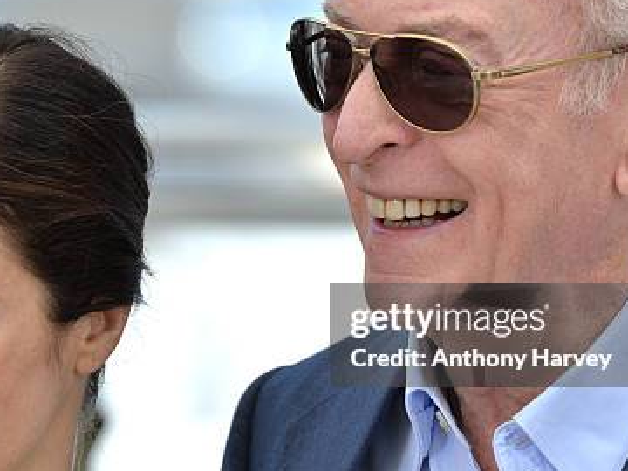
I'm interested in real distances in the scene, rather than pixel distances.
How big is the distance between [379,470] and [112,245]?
0.79 metres

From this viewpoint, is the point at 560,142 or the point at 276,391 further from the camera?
the point at 276,391

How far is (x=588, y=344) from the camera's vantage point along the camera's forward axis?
17.7 ft

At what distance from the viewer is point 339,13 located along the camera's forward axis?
536cm

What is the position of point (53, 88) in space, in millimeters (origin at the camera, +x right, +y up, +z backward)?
(-363, 205, -5149)

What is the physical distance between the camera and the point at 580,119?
17.3ft

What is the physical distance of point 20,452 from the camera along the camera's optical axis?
4.99 metres

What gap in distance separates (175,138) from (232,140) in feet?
0.96

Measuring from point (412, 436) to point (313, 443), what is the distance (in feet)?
0.62

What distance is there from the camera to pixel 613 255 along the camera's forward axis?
5.41 meters

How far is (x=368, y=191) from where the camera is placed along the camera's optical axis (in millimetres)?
5370

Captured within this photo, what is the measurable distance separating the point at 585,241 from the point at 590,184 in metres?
0.10

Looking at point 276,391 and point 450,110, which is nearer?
point 450,110

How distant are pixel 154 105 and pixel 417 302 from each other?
1315cm

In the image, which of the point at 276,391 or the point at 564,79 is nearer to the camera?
the point at 564,79

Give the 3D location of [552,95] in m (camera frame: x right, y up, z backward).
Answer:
(0.34, 0.20, -5.23)

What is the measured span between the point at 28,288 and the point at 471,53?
75 cm

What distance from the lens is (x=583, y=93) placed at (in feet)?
17.2

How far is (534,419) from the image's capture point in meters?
5.24

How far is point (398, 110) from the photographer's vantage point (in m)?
5.28

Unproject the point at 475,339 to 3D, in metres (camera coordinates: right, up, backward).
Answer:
(0.24, -0.15, -5.47)
